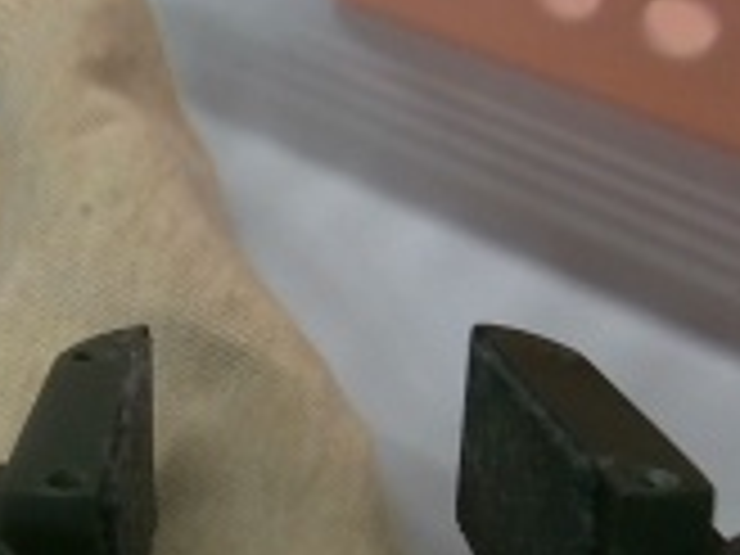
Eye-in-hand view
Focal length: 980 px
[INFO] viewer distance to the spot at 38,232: 10 centimetres
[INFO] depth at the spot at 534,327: 14 centimetres
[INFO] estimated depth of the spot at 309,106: 16 centimetres
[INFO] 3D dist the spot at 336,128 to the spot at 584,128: 4 centimetres
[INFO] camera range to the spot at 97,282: 10 centimetres
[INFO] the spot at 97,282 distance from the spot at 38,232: 1 centimetre
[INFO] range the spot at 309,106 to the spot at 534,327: 5 centimetres
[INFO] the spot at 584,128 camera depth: 15 centimetres
